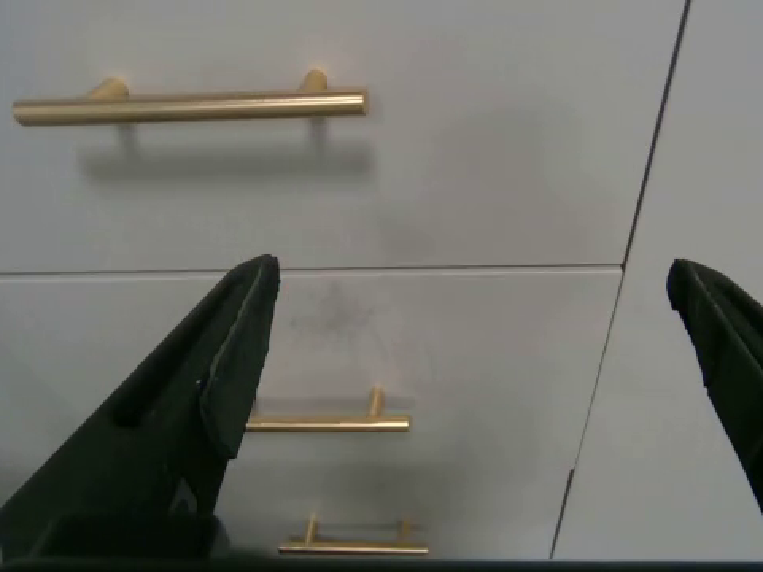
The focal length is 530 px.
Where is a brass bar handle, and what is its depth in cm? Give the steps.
Position in the image: (108, 108)
Endpoints: (13, 105), (365, 91)
Size in pixels = sqrt((365 - 13)^2 + (105 - 91)^2) = 352 px
True size: about 13.5 cm
Depth = focal length * true size / size in pixels = 530 * 13.5 / 352 = 20.3 cm
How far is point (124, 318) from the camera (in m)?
0.32
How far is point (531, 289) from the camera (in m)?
0.31
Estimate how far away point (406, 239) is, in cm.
28.3
